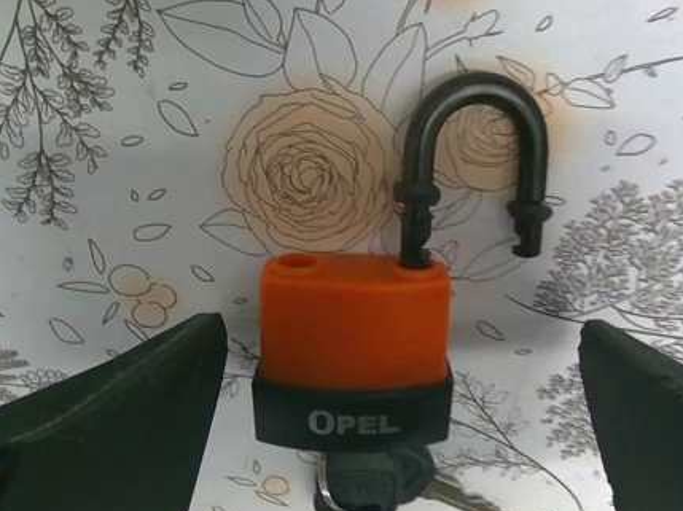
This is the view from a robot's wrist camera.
Question: Suppose someone at the camera is told the black shackle is leftward of the key seen at <357, 499>. Were they told the truth?
Answer: no

Question: If you kept only the pixel columns with index below width / 2, would the black shackle still be visible?
Answer: no

Question: Zoomed in at the bottom of this image and scrolling up, which of the padlock or the key seen at <357, 499> comes into view first?
Answer: the key

